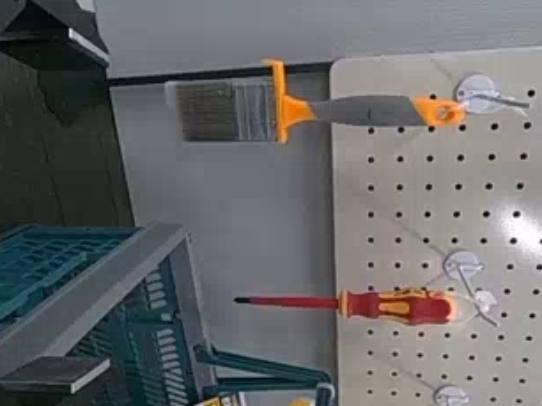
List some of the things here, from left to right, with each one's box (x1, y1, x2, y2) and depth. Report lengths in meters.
1. red screwdriver: [236, 289, 459, 324], 0.335 m
2. metal pegboard hook: [443, 252, 499, 328], 0.408 m
3. metal pegboard hook: [453, 74, 530, 115], 0.353 m

